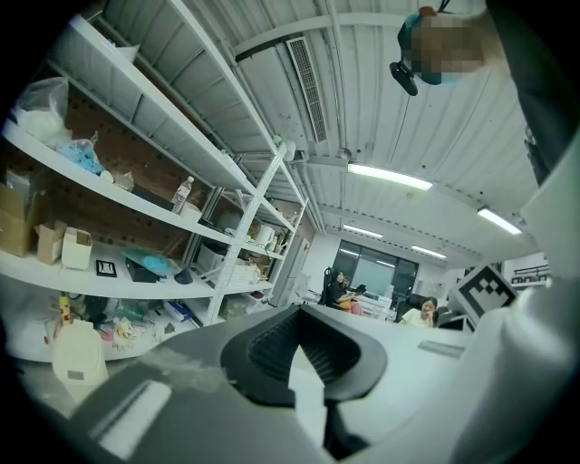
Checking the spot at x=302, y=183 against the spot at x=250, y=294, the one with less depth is the spot at x=250, y=294.
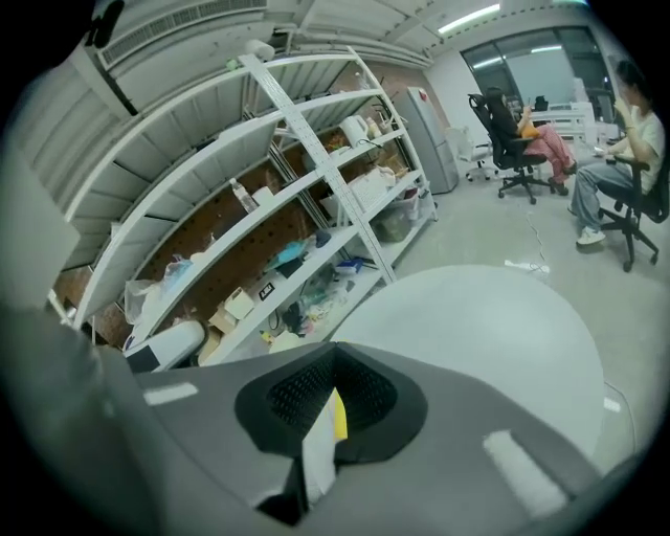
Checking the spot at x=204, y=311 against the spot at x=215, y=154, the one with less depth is the spot at x=215, y=154.
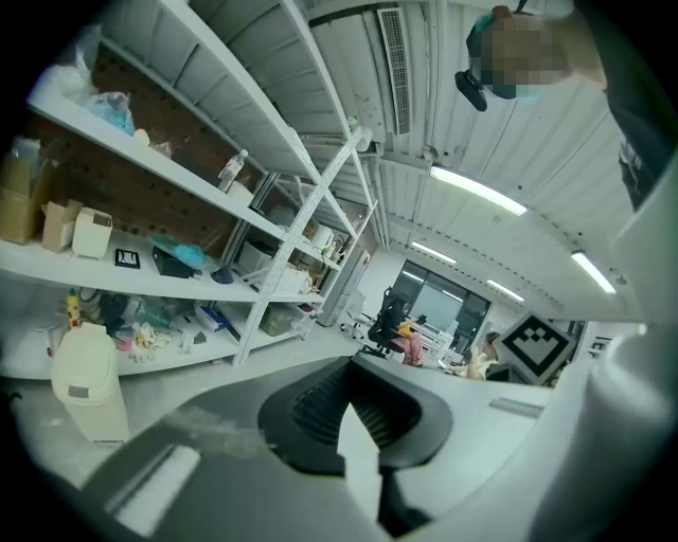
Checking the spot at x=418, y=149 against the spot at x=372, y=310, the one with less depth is the spot at x=418, y=149.
